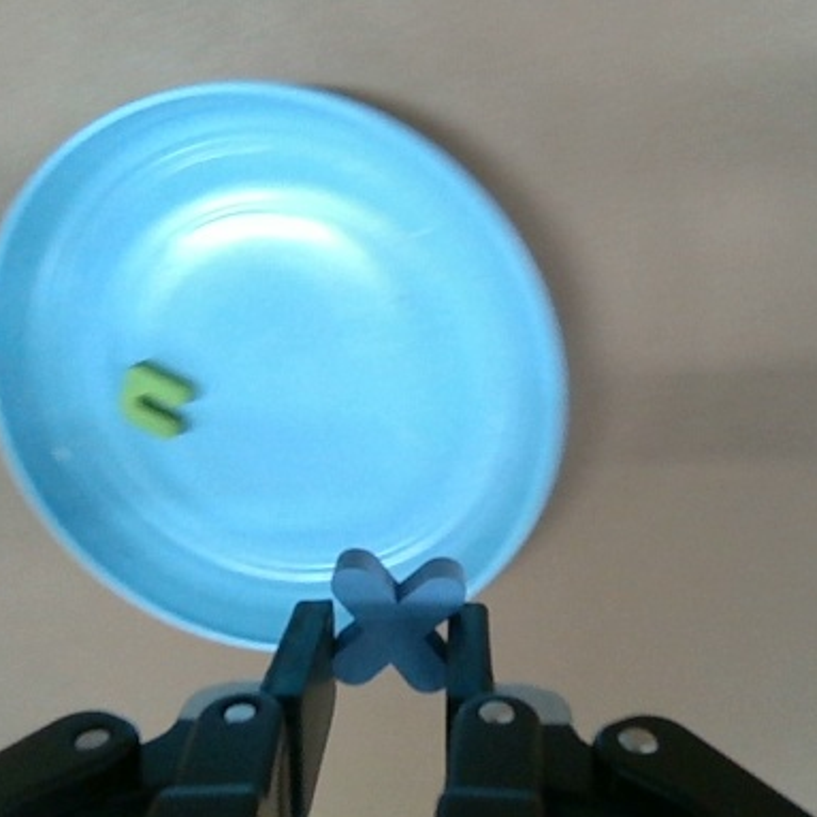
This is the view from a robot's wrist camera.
The breadth of the yellow-green letter at (154, 402) is about 2.2 cm.
Comparing how far the yellow-green letter at (154, 402) and the blue X-shaped letter at (393, 619) are from the camera, the farther is the yellow-green letter.
